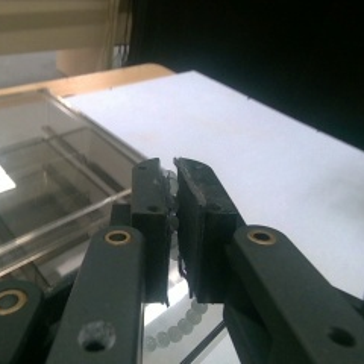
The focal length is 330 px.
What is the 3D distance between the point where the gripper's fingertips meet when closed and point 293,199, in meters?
0.269

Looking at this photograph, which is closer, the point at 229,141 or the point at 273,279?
the point at 273,279

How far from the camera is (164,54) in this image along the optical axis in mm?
1339

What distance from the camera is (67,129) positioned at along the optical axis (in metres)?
0.197

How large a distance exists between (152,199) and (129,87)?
0.459m

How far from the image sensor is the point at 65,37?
1517 mm

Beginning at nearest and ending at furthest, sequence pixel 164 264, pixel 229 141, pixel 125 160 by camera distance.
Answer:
pixel 164 264
pixel 125 160
pixel 229 141

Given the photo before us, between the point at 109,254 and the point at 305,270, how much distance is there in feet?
0.123

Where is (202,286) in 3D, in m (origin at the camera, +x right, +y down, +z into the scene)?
(0.005, 0.026, 0.085)

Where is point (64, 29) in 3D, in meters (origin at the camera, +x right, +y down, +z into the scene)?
(-0.558, -0.727, 1.491)

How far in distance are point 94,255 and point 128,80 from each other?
1.739 feet

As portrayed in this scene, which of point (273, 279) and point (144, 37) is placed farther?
point (144, 37)

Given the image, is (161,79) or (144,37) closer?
(161,79)

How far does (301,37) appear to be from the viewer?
0.889 metres

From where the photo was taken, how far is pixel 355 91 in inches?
32.38

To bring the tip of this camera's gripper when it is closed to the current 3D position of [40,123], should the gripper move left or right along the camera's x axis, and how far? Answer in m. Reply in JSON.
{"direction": "left", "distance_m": 0.084}

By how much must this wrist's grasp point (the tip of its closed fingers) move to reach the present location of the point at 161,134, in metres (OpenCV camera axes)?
(-0.020, -0.065, 0.294)

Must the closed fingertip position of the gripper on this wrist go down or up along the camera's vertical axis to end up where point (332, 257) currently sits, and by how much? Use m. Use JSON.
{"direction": "down", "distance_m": 0.057}

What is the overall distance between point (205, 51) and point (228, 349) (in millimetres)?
1108

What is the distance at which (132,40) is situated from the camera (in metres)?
1.470

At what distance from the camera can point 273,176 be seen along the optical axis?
0.381 m

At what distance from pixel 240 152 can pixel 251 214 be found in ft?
0.374

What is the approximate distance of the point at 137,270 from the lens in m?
0.061

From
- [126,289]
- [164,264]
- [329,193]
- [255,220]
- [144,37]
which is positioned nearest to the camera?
[126,289]

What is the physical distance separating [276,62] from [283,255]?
3.228 feet

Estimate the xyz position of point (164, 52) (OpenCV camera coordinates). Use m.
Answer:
(-0.074, -0.528, 1.337)

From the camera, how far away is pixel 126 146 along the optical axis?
0.184 metres
